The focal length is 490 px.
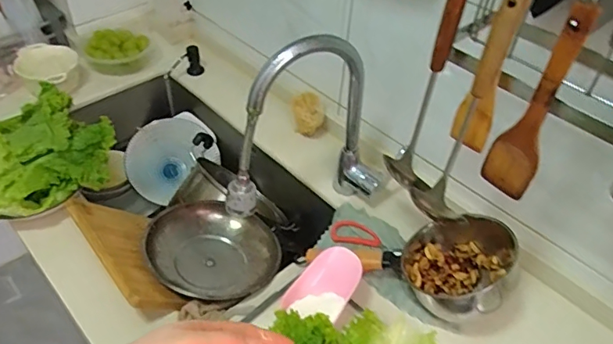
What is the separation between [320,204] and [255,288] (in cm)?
31.7

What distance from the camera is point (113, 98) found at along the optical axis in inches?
45.43

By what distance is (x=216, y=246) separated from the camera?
85.6 centimetres

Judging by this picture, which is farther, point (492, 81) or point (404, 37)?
point (404, 37)

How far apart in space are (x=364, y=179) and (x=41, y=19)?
0.866m

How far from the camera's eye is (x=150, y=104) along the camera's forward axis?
1.193 meters

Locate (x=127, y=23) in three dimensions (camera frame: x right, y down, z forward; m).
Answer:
(-0.457, -0.379, 1.248)

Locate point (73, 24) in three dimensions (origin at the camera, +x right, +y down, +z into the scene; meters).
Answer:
(-0.573, -0.363, 1.202)

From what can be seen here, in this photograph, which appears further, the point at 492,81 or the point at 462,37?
the point at 462,37

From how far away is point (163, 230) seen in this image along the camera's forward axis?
83.0 centimetres

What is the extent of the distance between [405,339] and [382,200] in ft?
1.090

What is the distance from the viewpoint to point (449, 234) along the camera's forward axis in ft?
2.671

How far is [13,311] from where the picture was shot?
1.786m

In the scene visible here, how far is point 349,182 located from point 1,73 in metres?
0.801

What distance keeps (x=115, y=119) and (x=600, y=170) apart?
1.004 metres

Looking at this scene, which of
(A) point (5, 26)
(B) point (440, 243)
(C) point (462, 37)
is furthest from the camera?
(A) point (5, 26)

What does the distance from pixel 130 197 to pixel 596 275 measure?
91.5cm

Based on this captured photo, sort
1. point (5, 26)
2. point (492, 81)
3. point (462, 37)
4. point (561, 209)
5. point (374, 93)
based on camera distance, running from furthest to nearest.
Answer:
point (5, 26) → point (374, 93) → point (561, 209) → point (462, 37) → point (492, 81)

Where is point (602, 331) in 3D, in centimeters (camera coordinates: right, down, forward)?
(44.5, 23.9, 73.3)

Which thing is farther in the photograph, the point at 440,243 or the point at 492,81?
the point at 440,243

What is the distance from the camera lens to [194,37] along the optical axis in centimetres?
130.0

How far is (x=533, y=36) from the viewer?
56.8 cm

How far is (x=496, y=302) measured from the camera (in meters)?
0.697
